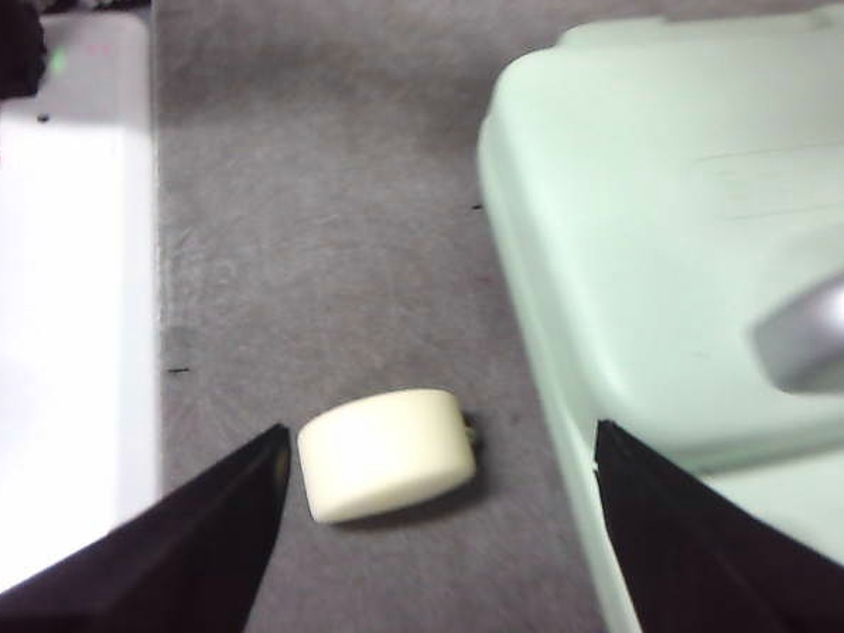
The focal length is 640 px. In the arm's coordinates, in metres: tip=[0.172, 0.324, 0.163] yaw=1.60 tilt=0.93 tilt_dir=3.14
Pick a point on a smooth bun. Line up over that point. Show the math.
Smooth bun: pixel (390, 452)
Going straight down, the gripper lands at: (424, 567)
Gap right in the picture ≈ -0.014 m
Gap up in the picture ≈ 0.031 m
Picture right, in the arm's axes = (cos(yaw), sin(yaw)) = (cos(1.60), sin(1.60)) = (-0.029, 1.000)
Picture up, in the arm's axes = (-sin(yaw), cos(yaw)) = (-1.000, -0.029)
Move = gap right × picture right + gap up × picture up = -0.014 × (-0.029, 1.000) + 0.031 × (-1.000, -0.029) = (-0.031, -0.015) m
New position = tip + move = (0.172, 0.324) + (-0.031, -0.015) = (0.141, 0.309) m
Length of the move = √((-0.031)² + (-0.015)²) = 0.034 m
Lined up already (within 0.02 m)? 0.034 ≥ 0.02, so no
